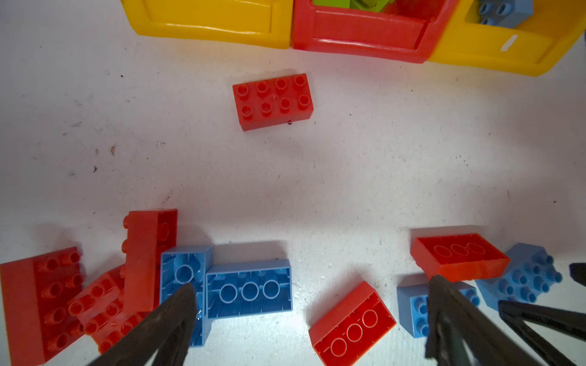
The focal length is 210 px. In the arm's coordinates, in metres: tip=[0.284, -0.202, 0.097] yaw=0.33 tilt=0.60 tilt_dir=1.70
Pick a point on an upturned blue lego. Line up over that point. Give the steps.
Upturned blue lego: at (249, 290)
Spot straight below the gripper: (279, 256)
Error right in the picture ≈ -0.024 m
Error up in the picture ≈ -0.021 m
Picture right, in the arm's axes = (cos(yaw), sin(yaw)) = (cos(0.33), sin(0.33)) = (0.946, 0.324)
Picture up, in the arm's axes = (-sin(yaw), cos(yaw)) = (-0.324, 0.946)
Move = error right · picture right + error up · picture up = -0.024 · (0.946, 0.324) + (-0.021) · (-0.324, 0.946) = (-0.016, -0.028) m
Goal = tip + move = (0.284, -0.202) + (-0.016, -0.028) = (0.268, -0.230) m
Length of the move = √((-0.016)² + (-0.028)²) = 0.032 m
Lined up to begin with (within 0.02 m)? 0.032 ≥ 0.02, so no
